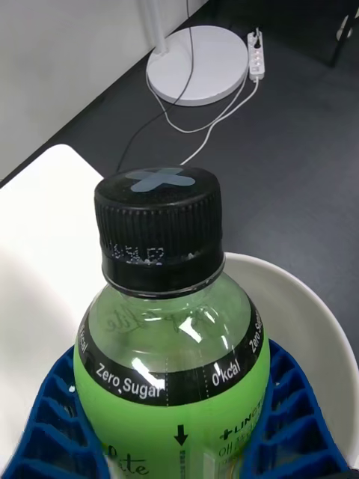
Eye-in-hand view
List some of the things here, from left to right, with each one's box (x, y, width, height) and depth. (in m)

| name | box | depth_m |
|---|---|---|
| white floor lamp | [147, 0, 101, 106] | 1.629 |
| white bin | [225, 253, 134, 213] | 0.293 |
| white power strip | [248, 28, 17, 54] | 1.657 |

